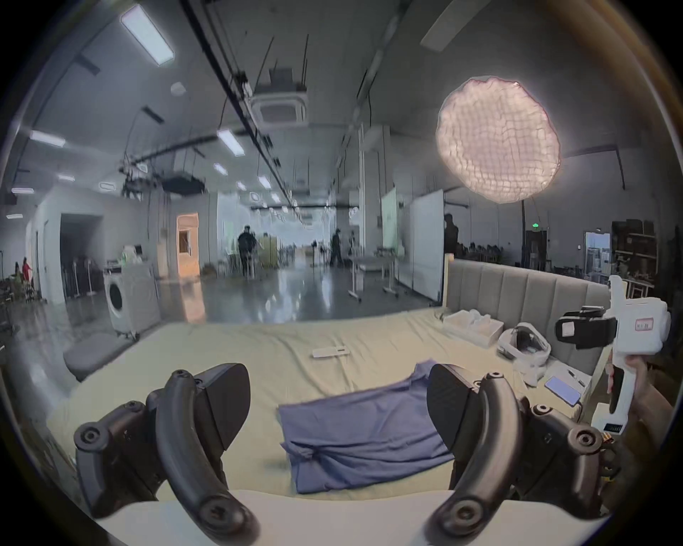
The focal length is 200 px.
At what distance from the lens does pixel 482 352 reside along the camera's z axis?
71.1cm

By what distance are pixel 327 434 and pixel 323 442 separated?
0.088 feet

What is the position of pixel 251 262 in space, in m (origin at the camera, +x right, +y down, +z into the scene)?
(-2.751, -0.358, 5.759)

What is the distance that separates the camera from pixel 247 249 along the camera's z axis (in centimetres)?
592.8

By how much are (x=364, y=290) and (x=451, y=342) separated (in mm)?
3339

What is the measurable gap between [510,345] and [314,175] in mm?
8134

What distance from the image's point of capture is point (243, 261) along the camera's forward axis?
5.81 m

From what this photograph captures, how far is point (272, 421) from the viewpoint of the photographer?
432 millimetres

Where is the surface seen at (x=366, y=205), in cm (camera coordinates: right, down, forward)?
(78.9, -213.3, 608.2)

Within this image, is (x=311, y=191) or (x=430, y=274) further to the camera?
(x=311, y=191)

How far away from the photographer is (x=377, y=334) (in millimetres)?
1008

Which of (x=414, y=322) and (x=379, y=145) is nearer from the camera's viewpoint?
(x=414, y=322)

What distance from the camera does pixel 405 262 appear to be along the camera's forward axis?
14.331 ft

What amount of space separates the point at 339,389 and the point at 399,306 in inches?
103.83

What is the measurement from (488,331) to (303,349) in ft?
2.90

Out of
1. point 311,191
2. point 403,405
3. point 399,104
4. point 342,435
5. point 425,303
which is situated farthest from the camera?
point 311,191

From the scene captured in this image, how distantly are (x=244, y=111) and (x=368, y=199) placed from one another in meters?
4.34

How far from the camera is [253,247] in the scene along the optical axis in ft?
19.65

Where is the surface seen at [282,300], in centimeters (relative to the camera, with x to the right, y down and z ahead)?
(-107.0, 48.3, 354.0)

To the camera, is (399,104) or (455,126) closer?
(455,126)

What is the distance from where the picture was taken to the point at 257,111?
2504 mm

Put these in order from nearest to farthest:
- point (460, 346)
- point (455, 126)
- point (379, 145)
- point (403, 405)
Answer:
point (403, 405), point (460, 346), point (455, 126), point (379, 145)

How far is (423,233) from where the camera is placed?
11.298 feet
